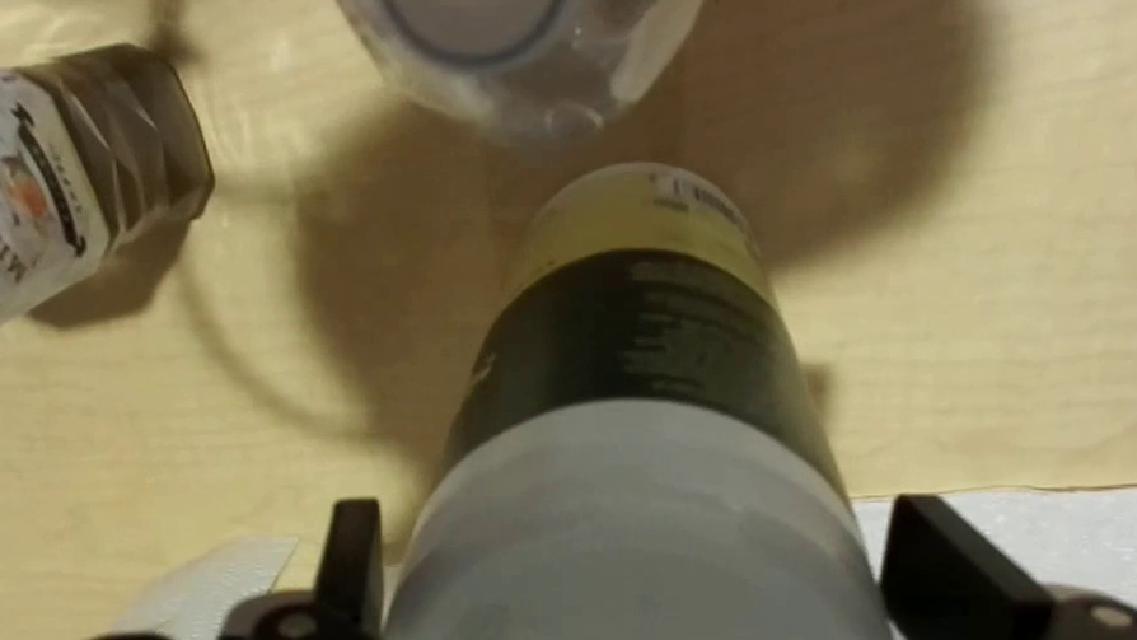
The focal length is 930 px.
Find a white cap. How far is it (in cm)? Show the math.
Position in the image: (475, 24)
Edge pixels: (396, 26), (561, 26)
Apparent size = 561 - 396 = 165 px
True size ~ 2.1 cm
Depth = focal length * true size / apparent size = 930 * 2.1 / 165 = 11.8 cm
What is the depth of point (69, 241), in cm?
25.3
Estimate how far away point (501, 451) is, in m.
0.148
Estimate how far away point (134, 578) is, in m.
0.444
